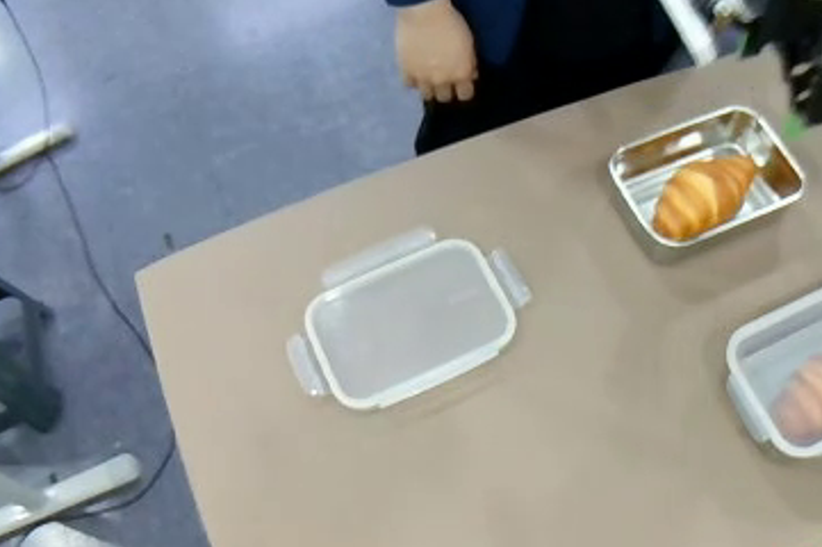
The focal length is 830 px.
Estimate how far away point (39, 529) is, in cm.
157.4
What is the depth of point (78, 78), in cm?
203.4
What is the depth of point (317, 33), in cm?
209.1
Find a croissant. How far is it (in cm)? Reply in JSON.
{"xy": [704, 194], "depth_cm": 79.7}
